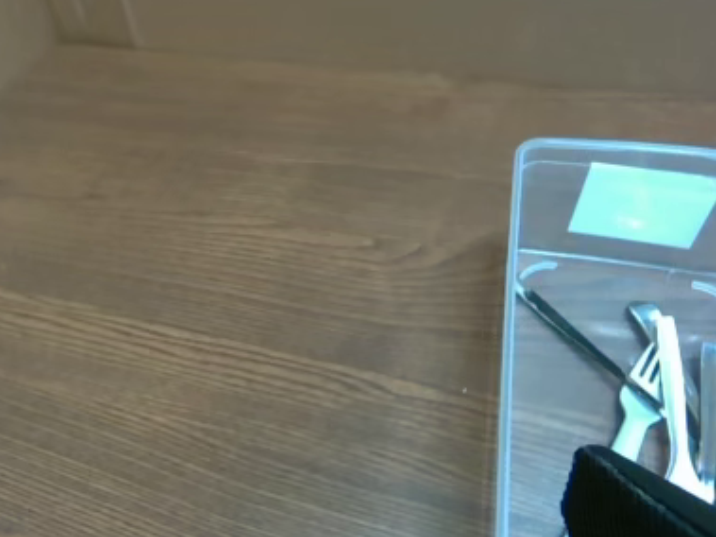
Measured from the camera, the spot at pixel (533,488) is 373 mm away.
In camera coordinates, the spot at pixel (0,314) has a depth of 449 mm.
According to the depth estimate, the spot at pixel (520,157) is 413 mm from the camera.
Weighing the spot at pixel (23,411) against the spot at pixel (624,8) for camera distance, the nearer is the spot at pixel (23,411).
